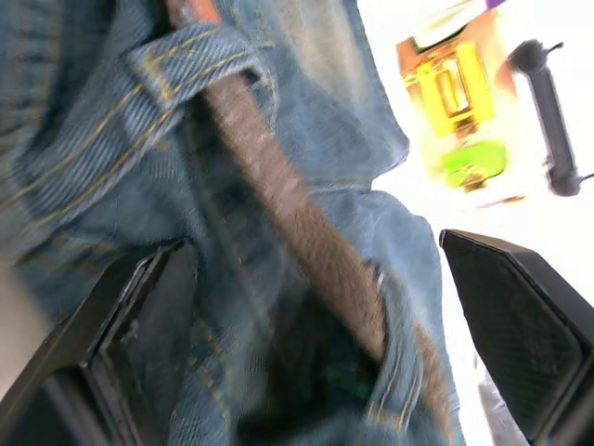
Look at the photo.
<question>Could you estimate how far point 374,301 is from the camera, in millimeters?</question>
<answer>99</answer>
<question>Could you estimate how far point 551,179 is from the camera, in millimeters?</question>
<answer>512</answer>
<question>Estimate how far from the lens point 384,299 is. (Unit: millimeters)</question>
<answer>102</answer>
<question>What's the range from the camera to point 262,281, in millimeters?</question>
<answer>111</answer>
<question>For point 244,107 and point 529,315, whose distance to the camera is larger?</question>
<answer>point 244,107</answer>
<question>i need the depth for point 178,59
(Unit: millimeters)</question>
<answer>84</answer>
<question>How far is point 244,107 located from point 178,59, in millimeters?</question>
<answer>18</answer>
